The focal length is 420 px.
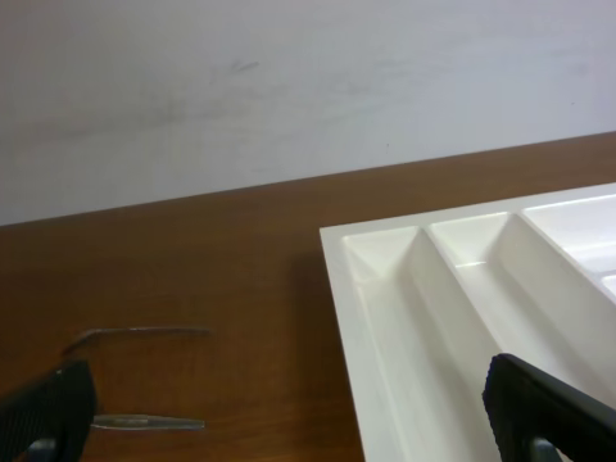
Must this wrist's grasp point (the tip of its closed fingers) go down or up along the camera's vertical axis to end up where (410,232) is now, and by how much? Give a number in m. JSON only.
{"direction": "up", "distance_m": 0.032}

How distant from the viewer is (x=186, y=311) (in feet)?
1.30

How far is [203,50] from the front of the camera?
1.744 ft

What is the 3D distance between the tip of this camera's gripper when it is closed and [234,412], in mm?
228

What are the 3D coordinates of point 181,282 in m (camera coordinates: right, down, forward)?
(-0.134, 0.055, 0.438)

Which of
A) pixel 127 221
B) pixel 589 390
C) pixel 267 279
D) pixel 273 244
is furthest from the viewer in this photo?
pixel 127 221

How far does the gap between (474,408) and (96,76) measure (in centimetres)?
56.6

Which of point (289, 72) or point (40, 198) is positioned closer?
point (289, 72)

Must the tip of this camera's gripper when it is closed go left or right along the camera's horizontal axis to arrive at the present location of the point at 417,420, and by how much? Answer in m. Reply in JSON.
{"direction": "right", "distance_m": 0.077}

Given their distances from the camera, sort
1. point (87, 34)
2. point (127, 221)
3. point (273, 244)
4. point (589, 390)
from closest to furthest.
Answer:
point (589, 390) < point (273, 244) < point (87, 34) < point (127, 221)

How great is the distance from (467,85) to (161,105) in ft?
1.38

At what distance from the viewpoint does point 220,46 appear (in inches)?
20.89

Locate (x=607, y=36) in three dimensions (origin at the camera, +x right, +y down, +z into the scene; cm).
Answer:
(39.6, -25.7, 56.0)

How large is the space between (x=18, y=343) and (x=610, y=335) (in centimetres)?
49.2

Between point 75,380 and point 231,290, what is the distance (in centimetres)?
33.3

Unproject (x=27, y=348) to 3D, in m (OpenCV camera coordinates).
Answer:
(-0.264, 0.111, 0.380)

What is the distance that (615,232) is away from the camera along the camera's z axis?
394 mm

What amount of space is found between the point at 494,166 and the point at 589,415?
562 millimetres

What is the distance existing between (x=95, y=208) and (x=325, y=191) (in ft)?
1.16

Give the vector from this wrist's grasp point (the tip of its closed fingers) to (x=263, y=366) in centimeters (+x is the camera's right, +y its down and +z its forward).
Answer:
(-3.1, 7.3, 23.4)

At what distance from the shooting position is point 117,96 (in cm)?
55.0

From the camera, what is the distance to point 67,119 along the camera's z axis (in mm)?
558

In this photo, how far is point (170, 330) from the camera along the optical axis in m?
0.38

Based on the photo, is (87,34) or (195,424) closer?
(195,424)

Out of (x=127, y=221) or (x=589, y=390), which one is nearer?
(x=589, y=390)

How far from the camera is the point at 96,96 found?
548mm

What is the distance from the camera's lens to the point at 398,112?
1.930 feet
